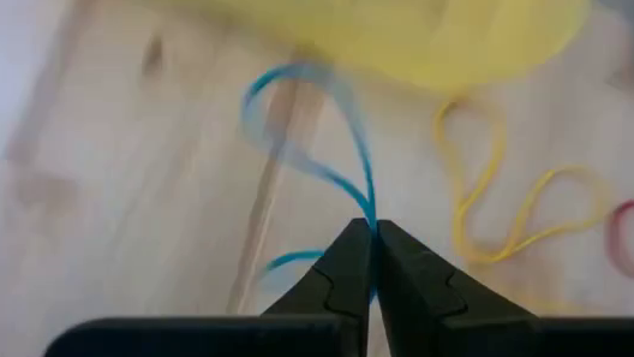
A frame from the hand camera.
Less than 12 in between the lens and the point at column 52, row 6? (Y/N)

Y

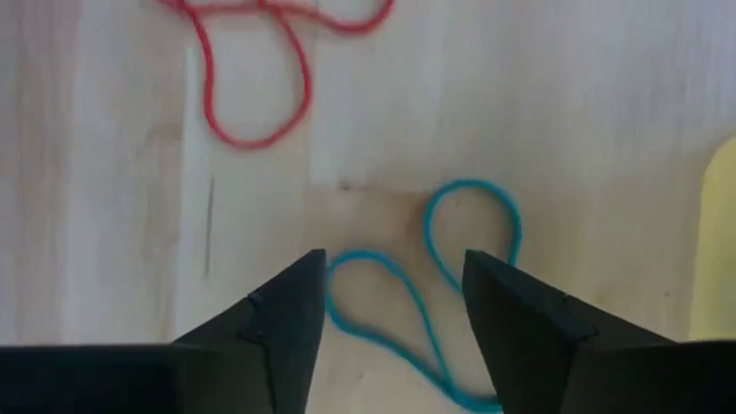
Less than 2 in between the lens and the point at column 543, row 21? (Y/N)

N

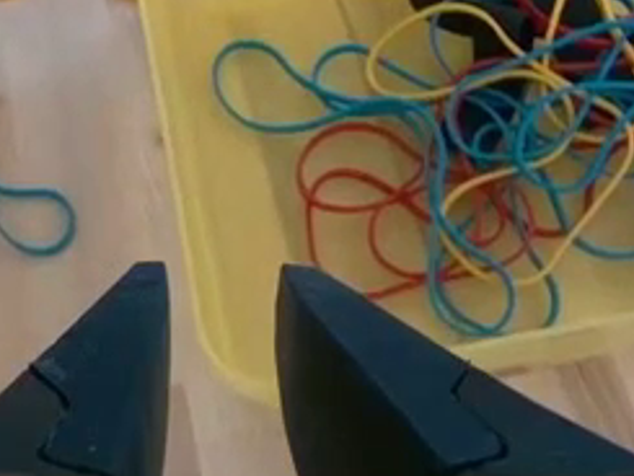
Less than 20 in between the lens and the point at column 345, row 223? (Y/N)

Y

